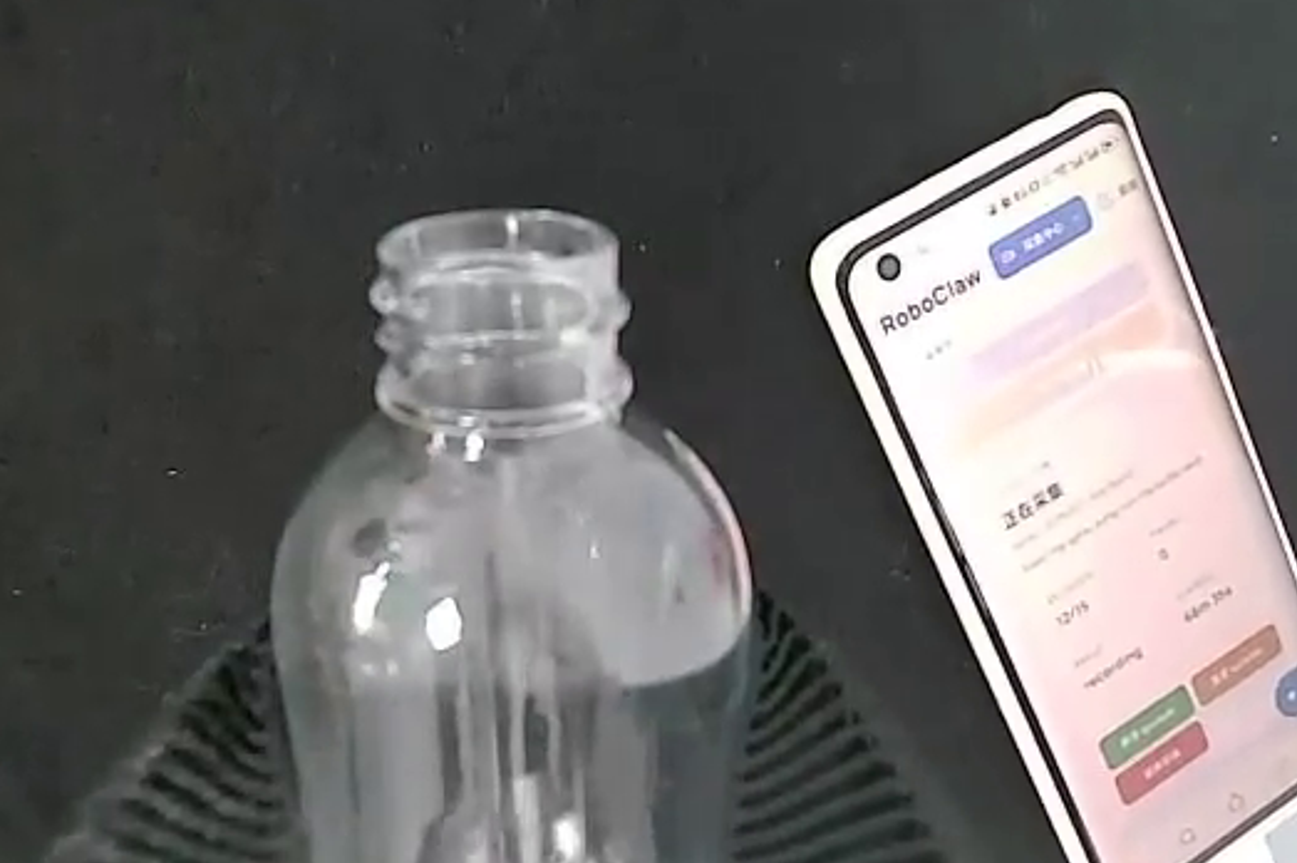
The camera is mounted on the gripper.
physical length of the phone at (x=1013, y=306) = 154 millimetres
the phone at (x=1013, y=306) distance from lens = 214 millimetres
